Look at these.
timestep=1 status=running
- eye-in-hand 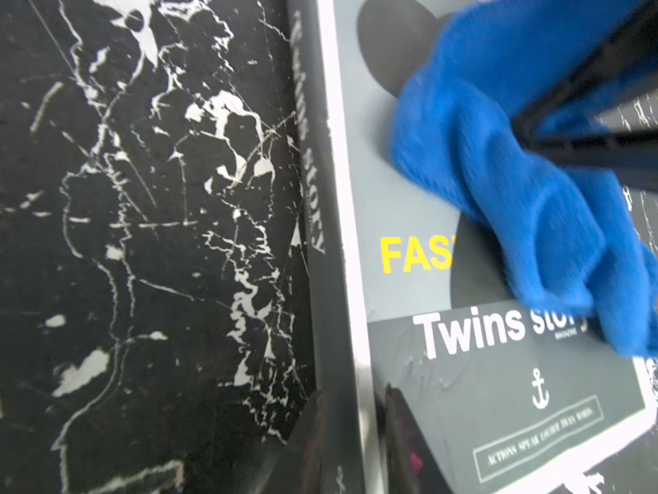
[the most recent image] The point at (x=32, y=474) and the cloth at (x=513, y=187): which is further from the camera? The cloth at (x=513, y=187).
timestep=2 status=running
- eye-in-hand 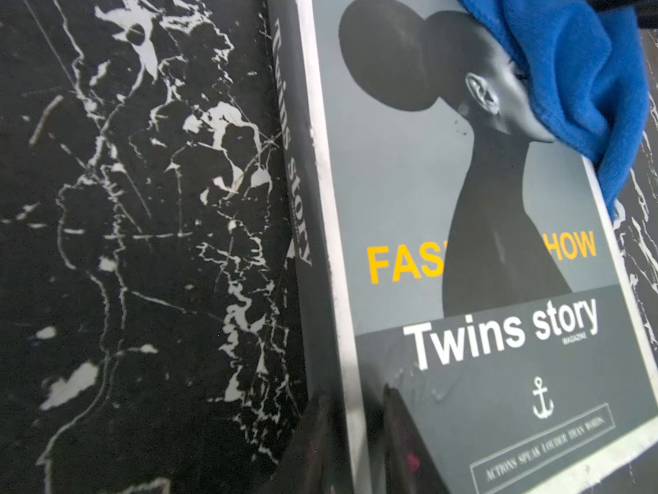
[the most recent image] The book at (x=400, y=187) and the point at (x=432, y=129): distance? Around 3.4 centimeters.
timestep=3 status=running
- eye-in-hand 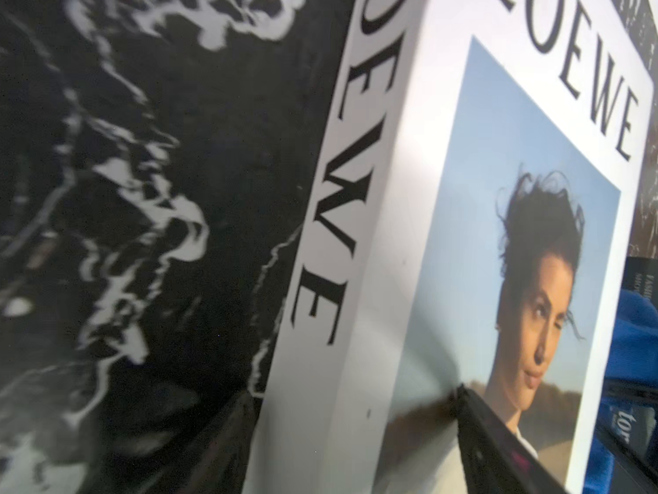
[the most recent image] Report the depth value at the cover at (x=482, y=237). Around 9.1 centimeters.
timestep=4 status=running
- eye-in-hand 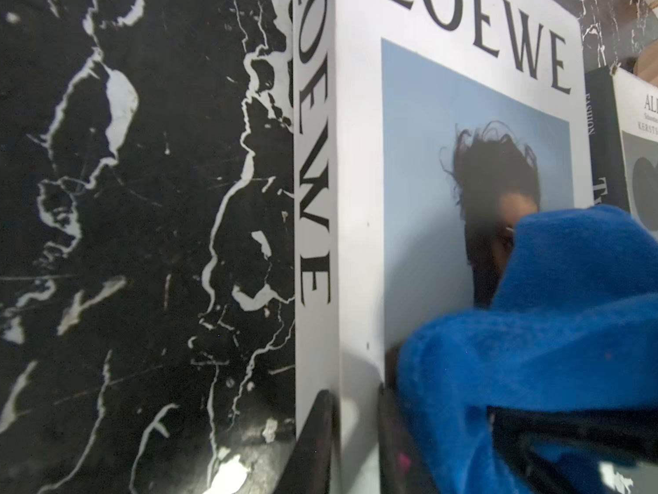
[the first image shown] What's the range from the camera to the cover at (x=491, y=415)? Around 11.6 centimeters.
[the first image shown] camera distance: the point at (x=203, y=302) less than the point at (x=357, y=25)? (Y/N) Y.
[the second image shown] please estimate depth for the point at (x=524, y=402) Around 11.0 centimeters.
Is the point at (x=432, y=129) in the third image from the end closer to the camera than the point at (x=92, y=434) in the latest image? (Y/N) N.
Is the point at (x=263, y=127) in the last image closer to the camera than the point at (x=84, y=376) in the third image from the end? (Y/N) N.
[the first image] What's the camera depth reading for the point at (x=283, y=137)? Around 13.4 centimeters.
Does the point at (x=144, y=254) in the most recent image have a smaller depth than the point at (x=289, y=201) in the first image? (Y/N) Y.
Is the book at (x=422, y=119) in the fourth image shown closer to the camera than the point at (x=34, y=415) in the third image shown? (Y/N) N.
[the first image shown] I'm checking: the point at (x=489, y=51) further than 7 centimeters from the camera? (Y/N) Y.
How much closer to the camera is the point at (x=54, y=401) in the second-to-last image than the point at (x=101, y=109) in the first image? 3.3 centimeters.
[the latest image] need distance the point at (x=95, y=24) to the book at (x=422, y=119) Around 11.4 centimeters.
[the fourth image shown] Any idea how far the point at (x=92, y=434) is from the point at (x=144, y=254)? Around 5.0 centimeters.
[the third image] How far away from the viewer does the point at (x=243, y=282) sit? Around 9.6 centimeters.
